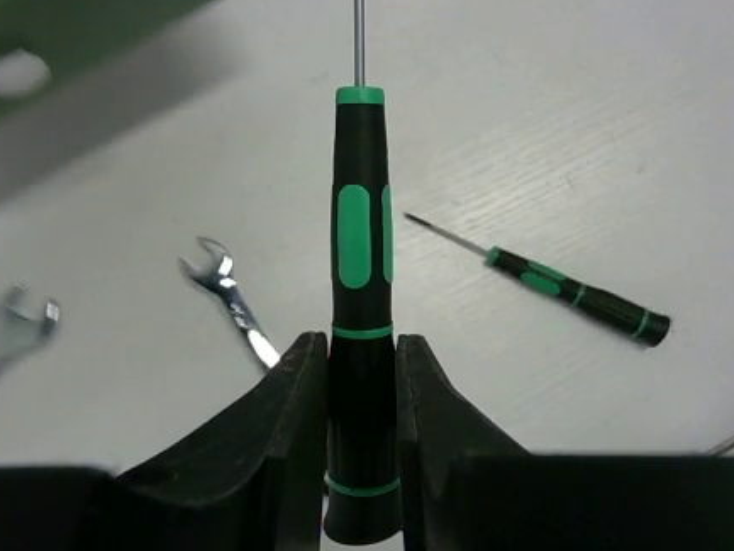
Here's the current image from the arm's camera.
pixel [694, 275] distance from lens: 35 centimetres.
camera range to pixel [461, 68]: 36 centimetres.
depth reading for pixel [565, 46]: 36 centimetres.
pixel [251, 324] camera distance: 34 centimetres.
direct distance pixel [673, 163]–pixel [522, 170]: 8 centimetres.
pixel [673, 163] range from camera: 35 centimetres.
